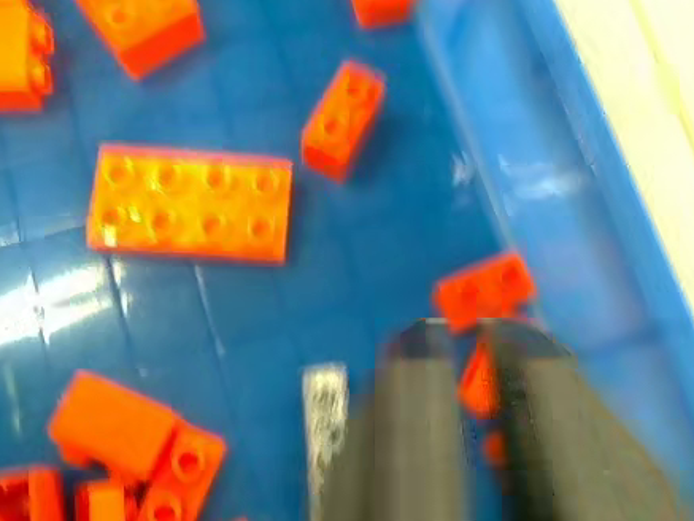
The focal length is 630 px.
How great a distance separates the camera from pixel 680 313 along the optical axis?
13.7cm

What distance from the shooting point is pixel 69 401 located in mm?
164

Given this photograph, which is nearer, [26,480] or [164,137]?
[26,480]

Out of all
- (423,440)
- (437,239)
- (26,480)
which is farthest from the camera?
(437,239)

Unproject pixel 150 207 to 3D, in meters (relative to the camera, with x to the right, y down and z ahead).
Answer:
(-0.059, -0.016, 0.191)

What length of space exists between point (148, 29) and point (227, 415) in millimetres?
124

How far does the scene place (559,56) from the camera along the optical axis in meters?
0.164

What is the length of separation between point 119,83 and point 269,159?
0.055 m

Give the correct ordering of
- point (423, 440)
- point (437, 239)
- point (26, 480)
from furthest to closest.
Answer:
1. point (437, 239)
2. point (26, 480)
3. point (423, 440)

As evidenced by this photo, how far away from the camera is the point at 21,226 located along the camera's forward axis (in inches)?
7.53

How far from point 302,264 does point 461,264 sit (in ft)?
0.165

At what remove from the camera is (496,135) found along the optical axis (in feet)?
0.668

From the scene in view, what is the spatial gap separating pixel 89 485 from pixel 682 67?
24.6 centimetres

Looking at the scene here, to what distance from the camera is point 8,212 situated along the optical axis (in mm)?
192

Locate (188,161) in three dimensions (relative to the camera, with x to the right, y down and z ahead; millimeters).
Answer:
(-49, -30, 196)

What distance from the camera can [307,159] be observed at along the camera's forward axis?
204 millimetres

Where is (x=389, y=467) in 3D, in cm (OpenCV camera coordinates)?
(0.4, 2.1, 6.2)

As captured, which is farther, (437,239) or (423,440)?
(437,239)

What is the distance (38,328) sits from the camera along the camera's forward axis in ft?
0.601

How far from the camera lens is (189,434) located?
16.9 centimetres

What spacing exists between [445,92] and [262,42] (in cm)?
6.5

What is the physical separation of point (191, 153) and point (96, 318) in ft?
0.194
